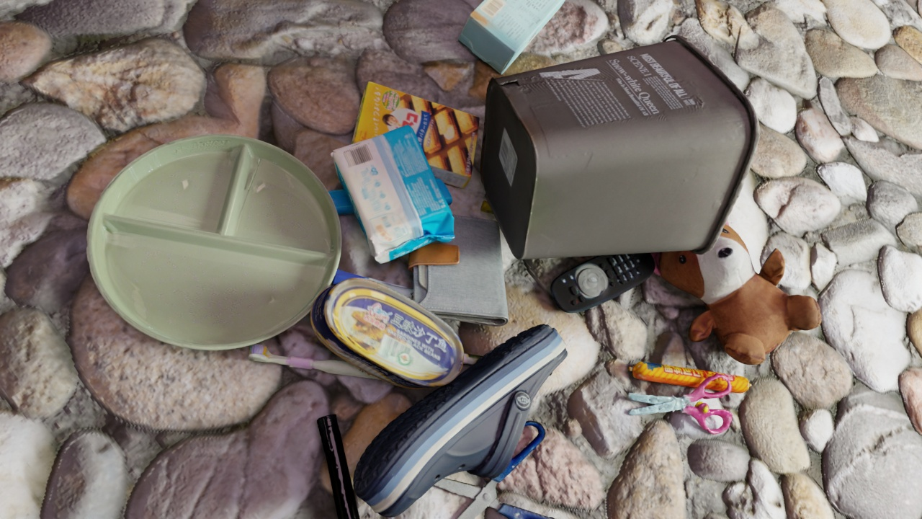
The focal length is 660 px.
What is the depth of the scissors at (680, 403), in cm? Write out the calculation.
Edges: (629, 413), (730, 412)
Physical size across the line of sight ~ 11.4 cm
Apparent size = sqrt((730 - 629)**2 + (413 - 412)**2) = 101 px
Distance = focal length * physical size / apparent size = 660 * 11.4 / 101 = 74.5 cm
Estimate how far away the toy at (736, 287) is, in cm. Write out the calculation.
Edges: (686, 250), (759, 364)
Physical size across the line of sight ~ 15.9 cm
Apparent size = sqrt((759 - 686)**2 + (364 - 250)**2) = 135 px
Distance = focal length * physical size / apparent size = 660 * 15.9 / 135 = 77.7 cm
